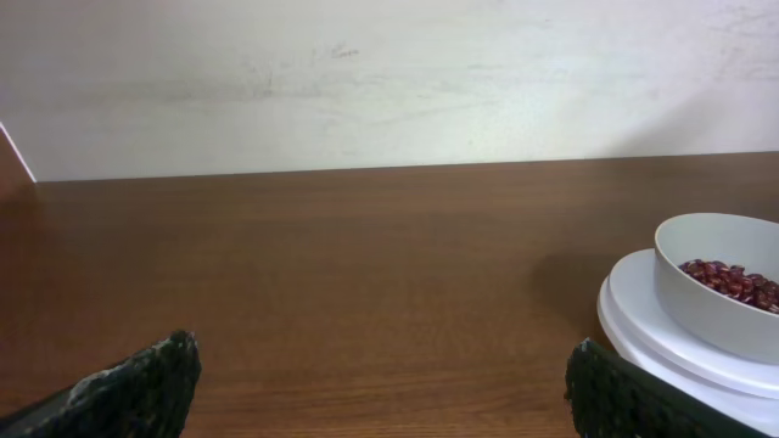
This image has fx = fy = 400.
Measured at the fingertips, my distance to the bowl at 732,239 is 33.9 cm.
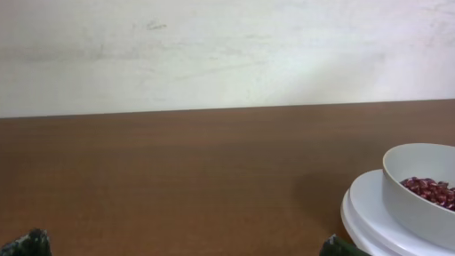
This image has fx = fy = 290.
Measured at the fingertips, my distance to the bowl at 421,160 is 33.0 cm.
